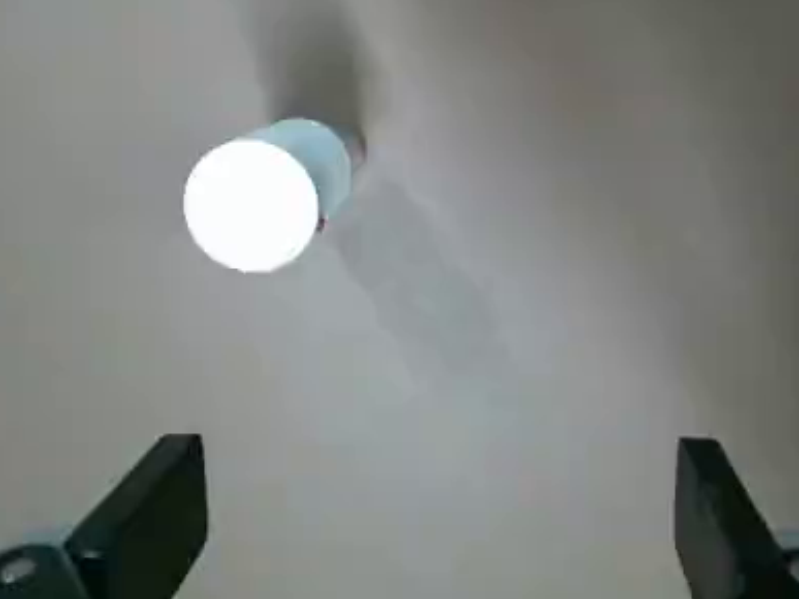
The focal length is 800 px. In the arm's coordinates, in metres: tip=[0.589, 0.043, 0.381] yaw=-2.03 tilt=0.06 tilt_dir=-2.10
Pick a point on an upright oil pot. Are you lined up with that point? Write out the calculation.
Upright oil pot: pixel (254, 201)
Where the gripper would land: (453, 190)
Offset right in the picture ≈ -0.088 m
Offset up in the picture ≈ 0.019 m
Picture right, in the arm's axes = (cos(yaw), sin(yaw)) = (cos(-2.03), sin(-2.03)) = (-0.443, -0.896)
Picture up, in the arm's axes = (-sin(yaw), cos(yaw)) = (0.896, -0.443)
Move = offset right × picture right + offset up × picture up = -0.088 × (-0.443, -0.896) + 0.019 × (0.896, -0.443) = (0.056, 0.070) m
Goal = tip + move = (0.589, 0.043) + (0.056, 0.070) = (0.645, 0.113) m
Distance to move = √(0.056² + 0.070²) = 0.090 m
Lined up (within 0.02 m)? 0.090 ≥ 0.02, so no
